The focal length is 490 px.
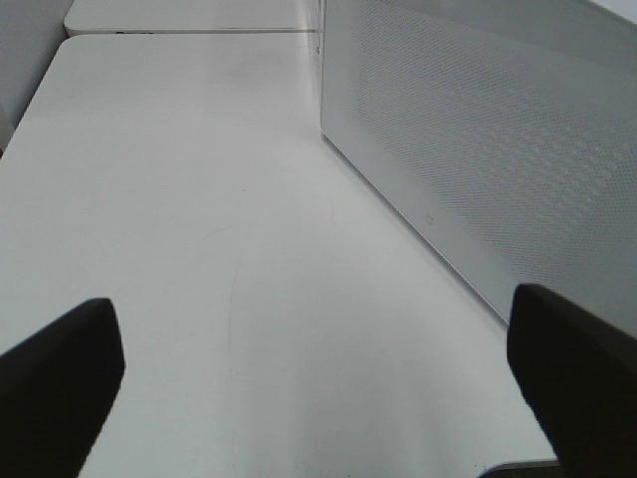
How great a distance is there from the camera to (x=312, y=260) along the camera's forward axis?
0.450m

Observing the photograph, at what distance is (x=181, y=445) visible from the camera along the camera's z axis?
0.344m

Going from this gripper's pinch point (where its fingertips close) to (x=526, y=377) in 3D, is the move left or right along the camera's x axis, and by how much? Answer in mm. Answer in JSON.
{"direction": "right", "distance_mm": 49}

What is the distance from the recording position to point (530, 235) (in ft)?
1.124

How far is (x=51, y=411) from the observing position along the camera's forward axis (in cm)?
9.2

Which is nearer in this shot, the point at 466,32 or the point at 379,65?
the point at 466,32

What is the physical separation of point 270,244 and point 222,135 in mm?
172

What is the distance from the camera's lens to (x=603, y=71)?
0.836 ft

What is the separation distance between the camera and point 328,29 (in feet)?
1.521

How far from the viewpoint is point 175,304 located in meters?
0.419

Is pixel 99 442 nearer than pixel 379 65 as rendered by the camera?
Yes

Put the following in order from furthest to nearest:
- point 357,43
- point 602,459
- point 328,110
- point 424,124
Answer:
point 328,110 → point 357,43 → point 424,124 → point 602,459

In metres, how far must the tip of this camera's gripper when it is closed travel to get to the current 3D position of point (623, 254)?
0.241

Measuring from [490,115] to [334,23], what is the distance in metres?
0.188

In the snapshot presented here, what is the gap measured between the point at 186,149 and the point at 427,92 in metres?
0.289

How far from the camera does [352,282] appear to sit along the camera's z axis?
0.435 metres

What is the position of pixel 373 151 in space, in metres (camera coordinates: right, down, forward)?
(0.056, -0.064, 0.480)

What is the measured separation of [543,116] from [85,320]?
0.279 meters

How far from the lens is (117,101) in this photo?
2.000 ft

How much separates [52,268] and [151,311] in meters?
0.108

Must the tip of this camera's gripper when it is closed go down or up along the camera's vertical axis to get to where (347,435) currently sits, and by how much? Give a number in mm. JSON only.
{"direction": "down", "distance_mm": 122}

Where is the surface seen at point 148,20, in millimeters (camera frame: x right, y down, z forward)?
(-251, -295, 742)

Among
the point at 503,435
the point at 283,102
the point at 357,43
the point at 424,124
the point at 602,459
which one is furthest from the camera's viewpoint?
the point at 283,102

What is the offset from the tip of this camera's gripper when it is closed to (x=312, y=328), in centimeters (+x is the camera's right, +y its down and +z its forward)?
(-0.4, 6.0, 28.4)

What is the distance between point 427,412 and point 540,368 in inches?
10.88

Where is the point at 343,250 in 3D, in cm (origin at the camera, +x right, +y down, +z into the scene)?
(2.5, 3.1, 45.8)
